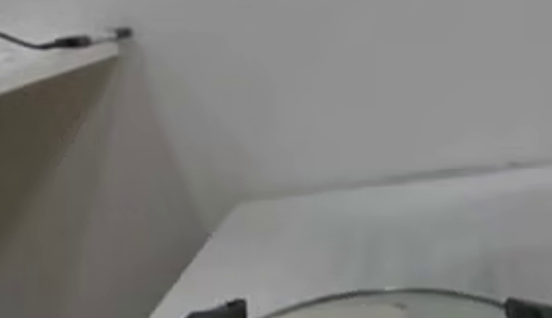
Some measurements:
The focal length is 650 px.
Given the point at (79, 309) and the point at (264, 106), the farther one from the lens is the point at (79, 309).
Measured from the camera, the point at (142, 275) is 844 mm away.
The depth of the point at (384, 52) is 691 mm.
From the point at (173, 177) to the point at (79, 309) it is 238 mm.
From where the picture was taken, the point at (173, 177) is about 793 mm away.
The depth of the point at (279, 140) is 749 mm.
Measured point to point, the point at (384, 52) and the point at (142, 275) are 418 mm apart.
